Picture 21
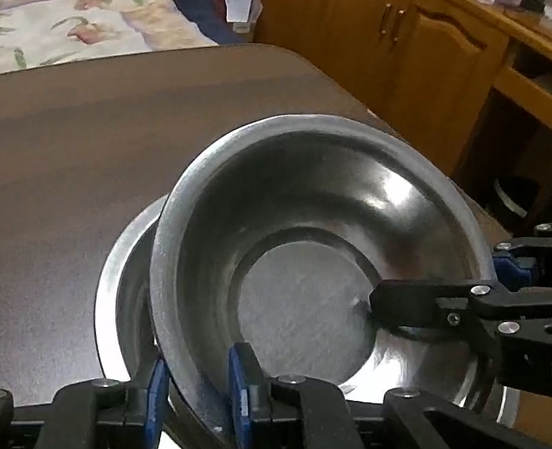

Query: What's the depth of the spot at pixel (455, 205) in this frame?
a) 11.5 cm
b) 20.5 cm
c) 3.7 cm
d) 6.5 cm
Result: b
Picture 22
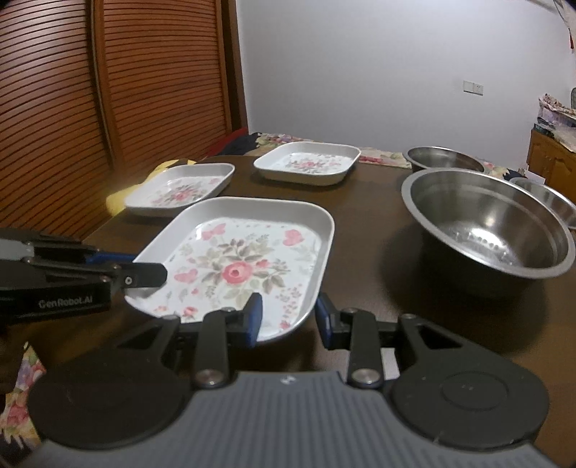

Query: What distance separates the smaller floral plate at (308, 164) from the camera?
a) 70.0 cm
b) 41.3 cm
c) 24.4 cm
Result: b
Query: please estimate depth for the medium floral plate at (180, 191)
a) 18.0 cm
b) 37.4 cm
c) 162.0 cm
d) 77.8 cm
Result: b
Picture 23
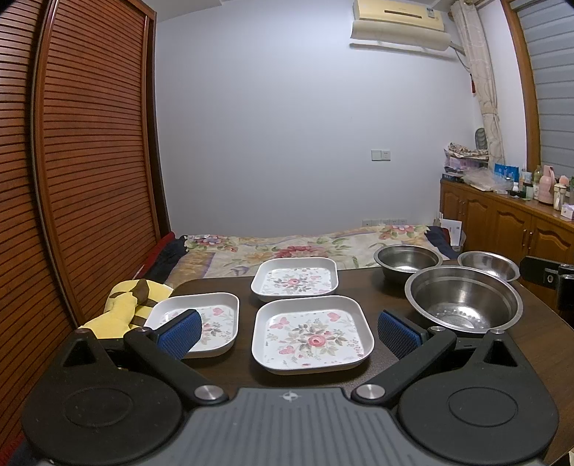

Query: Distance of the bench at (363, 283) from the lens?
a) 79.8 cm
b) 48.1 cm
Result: b
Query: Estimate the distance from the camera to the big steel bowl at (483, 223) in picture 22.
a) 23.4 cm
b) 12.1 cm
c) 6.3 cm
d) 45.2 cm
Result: a
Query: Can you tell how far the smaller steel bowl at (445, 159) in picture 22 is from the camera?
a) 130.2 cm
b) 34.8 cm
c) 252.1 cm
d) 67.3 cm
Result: b
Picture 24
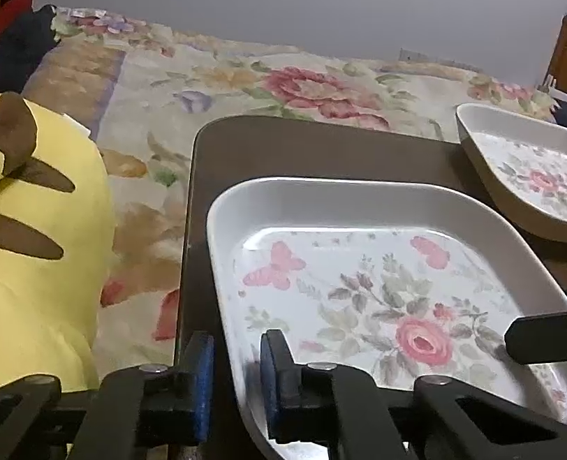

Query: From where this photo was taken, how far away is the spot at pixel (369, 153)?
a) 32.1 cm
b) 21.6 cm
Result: a
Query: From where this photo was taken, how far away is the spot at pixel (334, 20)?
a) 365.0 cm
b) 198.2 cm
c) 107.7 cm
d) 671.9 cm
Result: b
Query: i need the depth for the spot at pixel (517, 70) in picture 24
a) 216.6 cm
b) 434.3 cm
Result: a
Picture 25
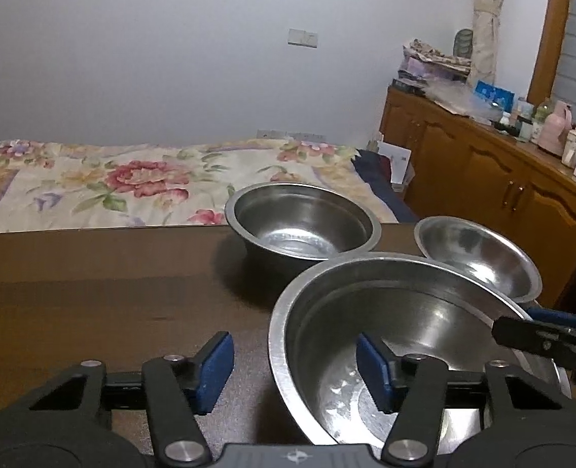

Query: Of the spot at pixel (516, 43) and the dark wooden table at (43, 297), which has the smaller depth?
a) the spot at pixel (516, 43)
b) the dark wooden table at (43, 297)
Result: b
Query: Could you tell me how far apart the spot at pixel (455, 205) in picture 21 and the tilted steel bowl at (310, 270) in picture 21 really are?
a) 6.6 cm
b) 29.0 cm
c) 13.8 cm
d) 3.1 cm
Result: a
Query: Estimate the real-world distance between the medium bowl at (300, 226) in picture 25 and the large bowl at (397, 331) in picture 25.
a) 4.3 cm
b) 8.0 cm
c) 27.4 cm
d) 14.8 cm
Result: d
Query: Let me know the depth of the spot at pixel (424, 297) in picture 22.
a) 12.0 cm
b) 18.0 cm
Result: b
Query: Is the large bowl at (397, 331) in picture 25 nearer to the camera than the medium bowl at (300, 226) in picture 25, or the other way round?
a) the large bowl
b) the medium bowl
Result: a
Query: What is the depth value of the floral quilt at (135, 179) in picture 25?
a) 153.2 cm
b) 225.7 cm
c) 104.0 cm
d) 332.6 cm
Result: c
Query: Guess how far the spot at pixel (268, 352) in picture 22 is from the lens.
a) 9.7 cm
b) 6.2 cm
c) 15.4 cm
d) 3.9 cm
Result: c
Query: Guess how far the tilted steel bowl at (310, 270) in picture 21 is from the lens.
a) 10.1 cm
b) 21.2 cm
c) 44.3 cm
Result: b
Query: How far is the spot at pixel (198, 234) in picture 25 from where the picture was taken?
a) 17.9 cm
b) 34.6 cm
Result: b
